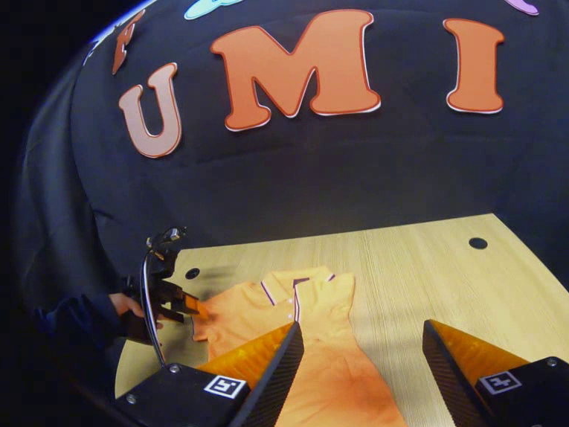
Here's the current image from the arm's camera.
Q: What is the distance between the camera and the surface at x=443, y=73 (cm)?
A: Its depth is about 34cm.
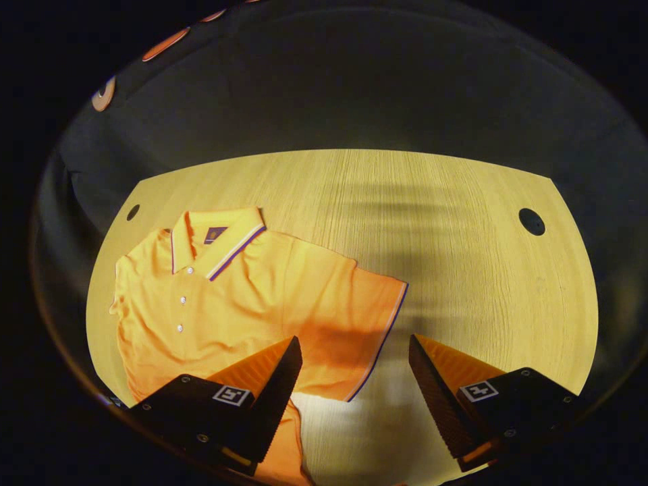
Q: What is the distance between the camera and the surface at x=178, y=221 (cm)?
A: Its depth is about 31cm.
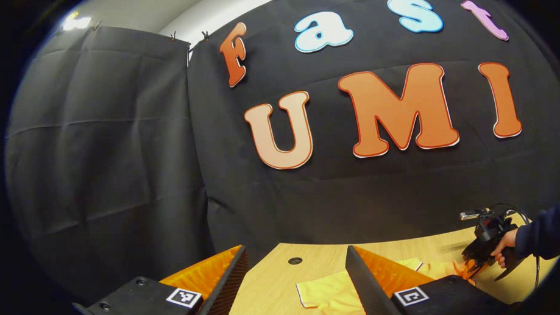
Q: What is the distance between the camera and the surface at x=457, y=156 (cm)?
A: Its depth is about 44cm.
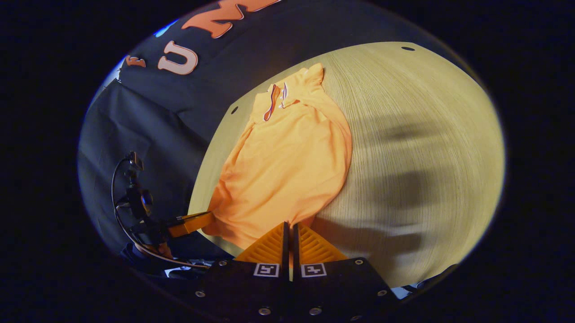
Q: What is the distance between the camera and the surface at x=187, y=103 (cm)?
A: Its depth is about 66cm.
